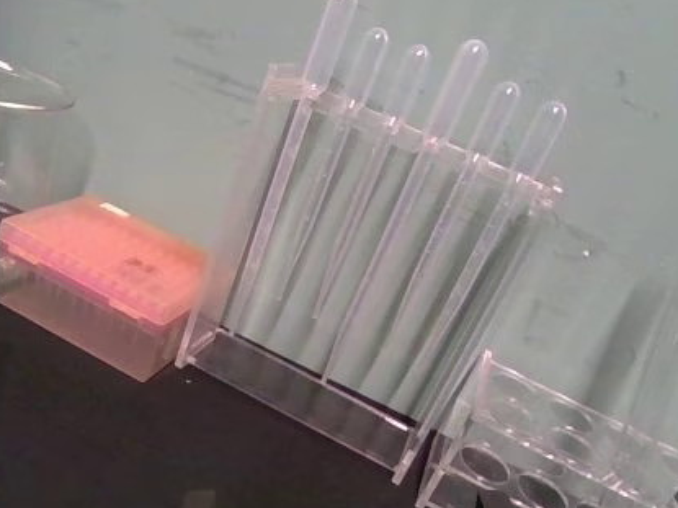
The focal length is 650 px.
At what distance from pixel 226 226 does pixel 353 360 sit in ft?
0.408

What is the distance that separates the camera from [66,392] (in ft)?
1.084

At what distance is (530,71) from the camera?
0.354 meters

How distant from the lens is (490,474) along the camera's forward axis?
0.354 metres

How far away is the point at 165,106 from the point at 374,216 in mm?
154

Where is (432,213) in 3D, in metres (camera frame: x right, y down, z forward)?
(0.054, -0.023, 0.384)

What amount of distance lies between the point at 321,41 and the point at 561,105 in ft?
0.445

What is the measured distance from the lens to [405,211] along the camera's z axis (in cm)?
38.5

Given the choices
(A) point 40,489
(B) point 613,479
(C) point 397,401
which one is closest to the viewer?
(A) point 40,489

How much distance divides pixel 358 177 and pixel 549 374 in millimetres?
171

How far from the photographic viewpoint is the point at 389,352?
1.378 feet

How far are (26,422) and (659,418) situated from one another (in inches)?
14.10

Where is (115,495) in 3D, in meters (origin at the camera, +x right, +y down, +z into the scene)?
(-0.102, 0.111, 0.282)

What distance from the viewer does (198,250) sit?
422 millimetres

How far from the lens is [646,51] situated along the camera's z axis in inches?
13.26

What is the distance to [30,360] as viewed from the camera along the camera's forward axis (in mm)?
344

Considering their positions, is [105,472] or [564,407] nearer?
[105,472]

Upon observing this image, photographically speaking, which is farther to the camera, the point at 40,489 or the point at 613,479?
the point at 613,479

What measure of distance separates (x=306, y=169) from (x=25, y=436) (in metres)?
0.213

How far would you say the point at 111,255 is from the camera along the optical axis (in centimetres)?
37.7

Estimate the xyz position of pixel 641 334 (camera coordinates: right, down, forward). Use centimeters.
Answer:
(17.7, 4.7, 37.9)

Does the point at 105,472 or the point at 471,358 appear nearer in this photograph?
the point at 105,472

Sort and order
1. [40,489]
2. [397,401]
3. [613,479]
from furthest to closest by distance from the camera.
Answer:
1. [397,401]
2. [613,479]
3. [40,489]
